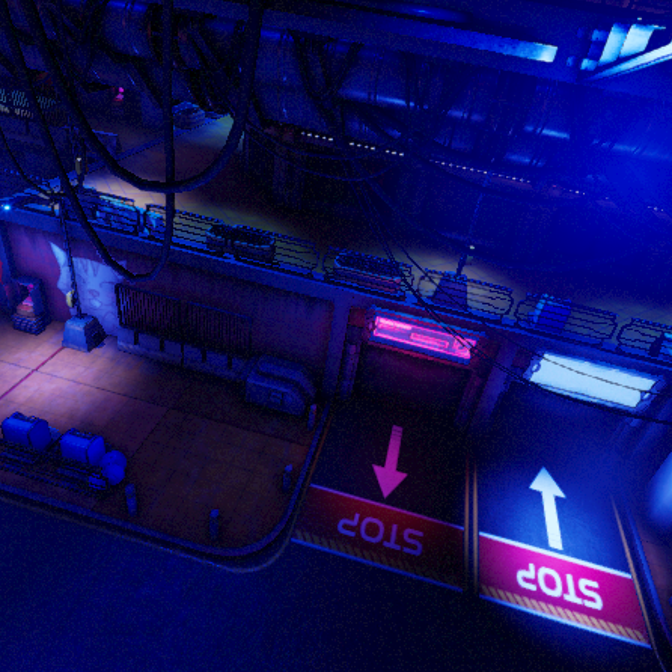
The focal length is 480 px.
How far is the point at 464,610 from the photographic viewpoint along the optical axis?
12.8m

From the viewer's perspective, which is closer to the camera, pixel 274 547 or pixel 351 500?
pixel 274 547

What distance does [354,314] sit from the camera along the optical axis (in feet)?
51.5

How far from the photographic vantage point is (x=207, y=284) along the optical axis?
54.0 ft

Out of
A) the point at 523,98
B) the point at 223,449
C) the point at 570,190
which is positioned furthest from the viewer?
the point at 570,190

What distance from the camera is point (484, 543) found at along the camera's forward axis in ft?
47.0

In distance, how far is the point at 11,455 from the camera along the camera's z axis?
1441 cm

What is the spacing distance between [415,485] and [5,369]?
1413cm

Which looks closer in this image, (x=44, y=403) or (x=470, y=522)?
(x=470, y=522)

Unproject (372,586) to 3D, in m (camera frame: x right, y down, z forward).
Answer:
(0.99, 6.30, 13.06)

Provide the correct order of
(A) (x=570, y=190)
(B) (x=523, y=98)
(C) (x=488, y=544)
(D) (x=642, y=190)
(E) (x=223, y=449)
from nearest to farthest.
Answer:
(B) (x=523, y=98), (D) (x=642, y=190), (C) (x=488, y=544), (E) (x=223, y=449), (A) (x=570, y=190)

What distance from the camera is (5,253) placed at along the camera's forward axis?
17542mm

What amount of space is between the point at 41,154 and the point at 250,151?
31.8 ft

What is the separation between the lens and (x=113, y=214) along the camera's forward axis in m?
15.7

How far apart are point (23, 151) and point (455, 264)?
20532mm

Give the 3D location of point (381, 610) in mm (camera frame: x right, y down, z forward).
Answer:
(1179, 6661, 12633)

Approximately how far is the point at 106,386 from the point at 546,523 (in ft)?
48.6

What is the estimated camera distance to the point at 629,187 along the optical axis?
22.8ft

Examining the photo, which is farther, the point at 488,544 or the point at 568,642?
the point at 488,544

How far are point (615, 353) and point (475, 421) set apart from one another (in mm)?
4971

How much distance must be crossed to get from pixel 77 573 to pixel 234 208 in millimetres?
13025

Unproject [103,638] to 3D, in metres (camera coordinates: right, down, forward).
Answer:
(-5.03, 6.49, 11.58)

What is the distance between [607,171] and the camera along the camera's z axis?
6844 millimetres
